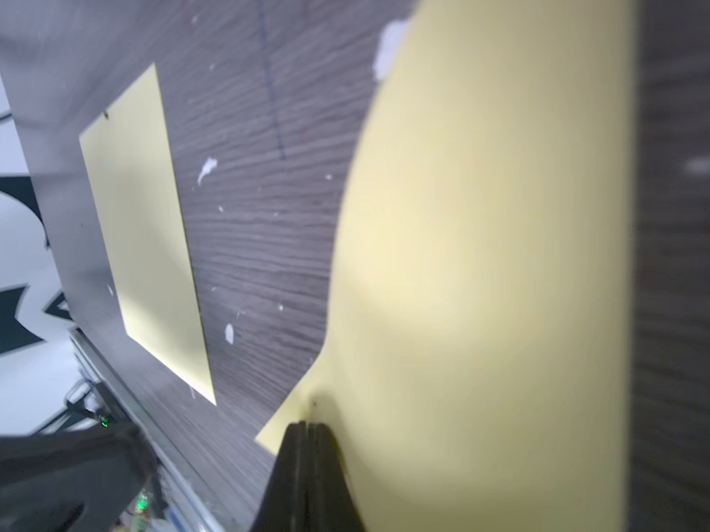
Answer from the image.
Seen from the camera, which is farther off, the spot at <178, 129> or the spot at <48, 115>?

The spot at <48, 115>.

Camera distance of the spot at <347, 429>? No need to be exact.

9 cm.

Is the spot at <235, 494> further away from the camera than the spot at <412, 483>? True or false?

True.

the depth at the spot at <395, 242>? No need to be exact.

6 cm.

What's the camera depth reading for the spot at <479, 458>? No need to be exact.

6 cm.

